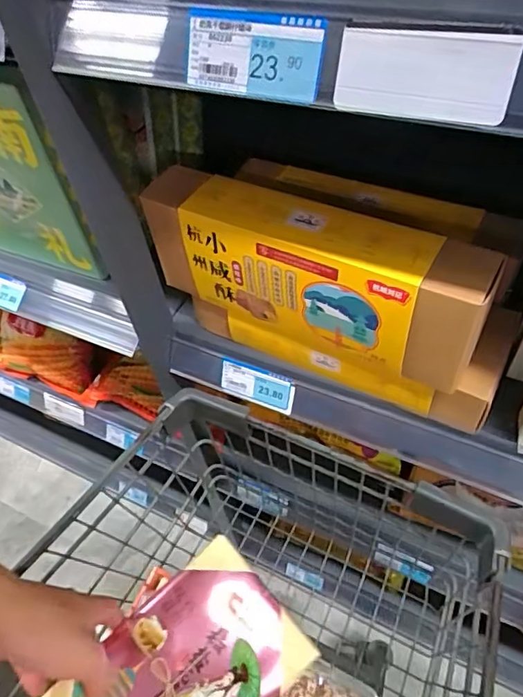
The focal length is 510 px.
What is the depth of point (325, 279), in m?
0.402
